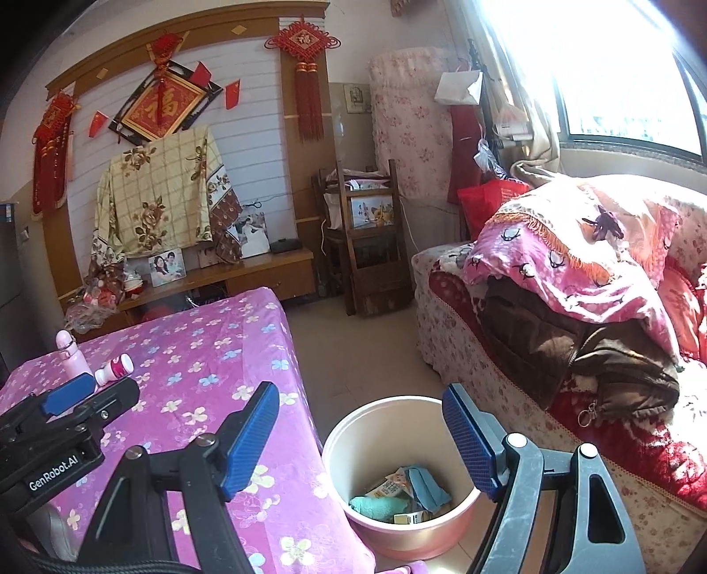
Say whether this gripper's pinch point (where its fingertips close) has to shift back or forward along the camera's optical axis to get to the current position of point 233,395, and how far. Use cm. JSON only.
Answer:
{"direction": "forward", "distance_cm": 28.3}

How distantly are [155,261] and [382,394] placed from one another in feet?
5.273

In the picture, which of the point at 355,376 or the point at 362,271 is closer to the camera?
the point at 355,376

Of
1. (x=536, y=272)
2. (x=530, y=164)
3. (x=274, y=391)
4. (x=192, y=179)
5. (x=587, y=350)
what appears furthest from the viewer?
(x=192, y=179)

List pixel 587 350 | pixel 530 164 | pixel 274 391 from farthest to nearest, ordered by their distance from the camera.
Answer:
pixel 530 164
pixel 587 350
pixel 274 391

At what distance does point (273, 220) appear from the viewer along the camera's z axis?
1754 millimetres

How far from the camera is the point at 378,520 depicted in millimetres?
415

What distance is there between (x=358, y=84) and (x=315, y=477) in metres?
2.373

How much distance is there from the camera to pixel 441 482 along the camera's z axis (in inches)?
20.01

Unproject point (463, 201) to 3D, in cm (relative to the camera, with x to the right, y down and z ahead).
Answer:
(42.8, -45.0, 98.5)

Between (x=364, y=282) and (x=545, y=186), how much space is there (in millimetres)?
1079

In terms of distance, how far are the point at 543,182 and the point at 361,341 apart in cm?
116.7

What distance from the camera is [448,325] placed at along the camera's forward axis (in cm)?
86.0

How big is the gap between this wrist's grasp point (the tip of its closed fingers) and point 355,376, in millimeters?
1049

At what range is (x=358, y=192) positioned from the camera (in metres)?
1.452

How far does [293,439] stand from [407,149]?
172.6 cm

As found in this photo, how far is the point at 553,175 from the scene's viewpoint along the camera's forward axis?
84.5 centimetres

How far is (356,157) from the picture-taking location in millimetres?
1786

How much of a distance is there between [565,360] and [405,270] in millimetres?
1255

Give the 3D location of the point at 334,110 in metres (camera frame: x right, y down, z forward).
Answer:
(-0.178, -1.498, 1.610)

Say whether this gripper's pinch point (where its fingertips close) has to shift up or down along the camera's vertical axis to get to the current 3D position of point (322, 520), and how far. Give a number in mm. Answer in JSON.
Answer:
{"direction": "down", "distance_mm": 179}

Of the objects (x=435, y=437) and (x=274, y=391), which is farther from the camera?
(x=435, y=437)

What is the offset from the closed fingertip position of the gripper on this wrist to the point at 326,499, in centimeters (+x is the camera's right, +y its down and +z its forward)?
(-3.5, 16.8, 11.4)

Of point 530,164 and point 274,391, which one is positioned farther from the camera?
point 530,164

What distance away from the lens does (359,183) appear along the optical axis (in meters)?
1.452

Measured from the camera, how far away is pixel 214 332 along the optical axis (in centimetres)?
64.0

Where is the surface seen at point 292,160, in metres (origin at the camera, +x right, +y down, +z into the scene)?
(-0.455, -1.048, 1.640)
